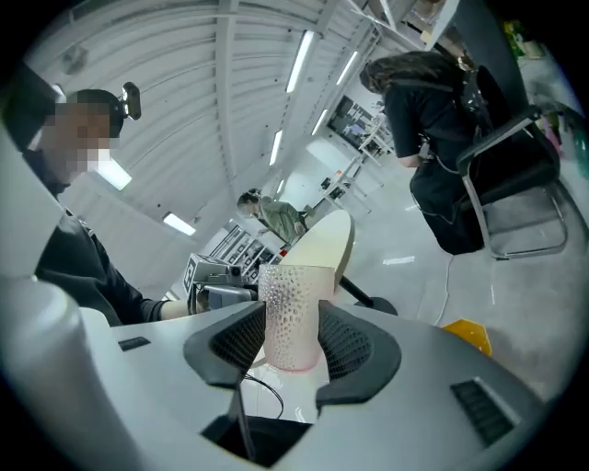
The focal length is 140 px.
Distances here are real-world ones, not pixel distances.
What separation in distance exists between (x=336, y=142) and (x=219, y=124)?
436.9 cm

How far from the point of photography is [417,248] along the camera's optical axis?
912 millimetres

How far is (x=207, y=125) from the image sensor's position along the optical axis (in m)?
1.672

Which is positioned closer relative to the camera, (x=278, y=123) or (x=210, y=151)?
(x=210, y=151)

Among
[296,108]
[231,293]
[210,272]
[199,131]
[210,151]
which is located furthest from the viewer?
[296,108]

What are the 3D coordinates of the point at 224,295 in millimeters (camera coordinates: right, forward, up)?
(-80, 145, -77)

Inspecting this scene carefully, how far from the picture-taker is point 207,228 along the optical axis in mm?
4058

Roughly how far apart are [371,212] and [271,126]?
126.57 inches

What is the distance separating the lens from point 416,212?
1.182 m

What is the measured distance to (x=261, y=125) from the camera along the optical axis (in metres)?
2.802

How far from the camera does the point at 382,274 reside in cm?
108.5

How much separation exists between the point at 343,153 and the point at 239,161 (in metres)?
3.819

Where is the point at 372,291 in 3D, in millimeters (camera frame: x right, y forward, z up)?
(694, 1051, -524)

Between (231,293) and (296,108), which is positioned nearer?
(231,293)

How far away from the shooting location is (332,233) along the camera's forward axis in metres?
0.594

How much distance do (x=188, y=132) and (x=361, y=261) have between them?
290.8 cm

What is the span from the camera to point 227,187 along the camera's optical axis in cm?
351.1
